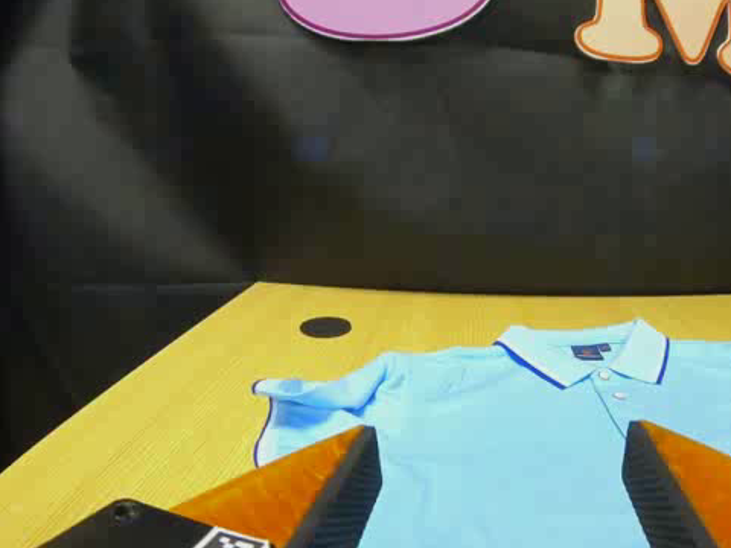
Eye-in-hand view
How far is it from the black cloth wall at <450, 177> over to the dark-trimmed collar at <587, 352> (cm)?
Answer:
27.6
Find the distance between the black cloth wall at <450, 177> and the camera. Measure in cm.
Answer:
55.0
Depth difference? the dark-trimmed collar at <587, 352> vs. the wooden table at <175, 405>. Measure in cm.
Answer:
7.3
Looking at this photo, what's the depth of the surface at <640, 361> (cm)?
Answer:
35.9
